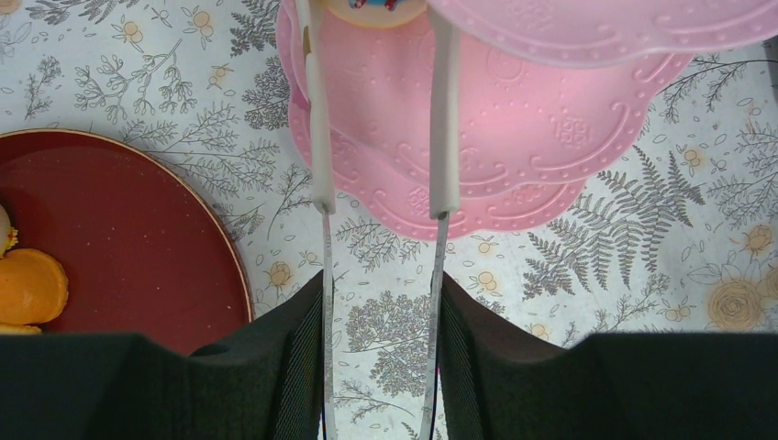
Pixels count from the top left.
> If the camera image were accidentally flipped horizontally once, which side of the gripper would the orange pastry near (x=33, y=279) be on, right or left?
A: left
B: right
B
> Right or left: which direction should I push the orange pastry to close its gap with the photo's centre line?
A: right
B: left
A
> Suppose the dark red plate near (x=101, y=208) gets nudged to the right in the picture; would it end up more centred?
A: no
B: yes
B
